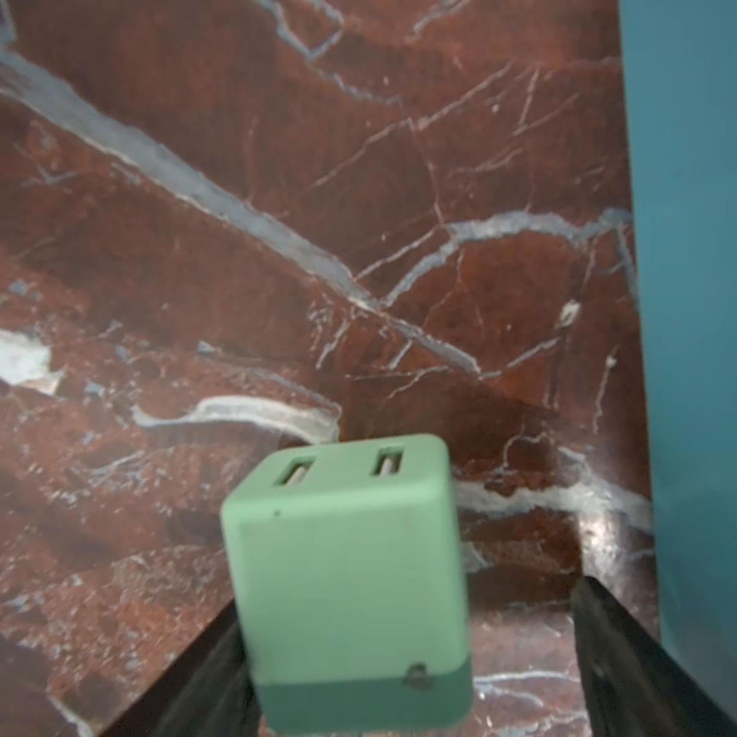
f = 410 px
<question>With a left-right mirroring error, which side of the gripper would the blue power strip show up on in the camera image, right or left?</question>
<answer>left</answer>
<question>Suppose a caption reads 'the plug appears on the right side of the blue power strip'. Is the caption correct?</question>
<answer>no</answer>
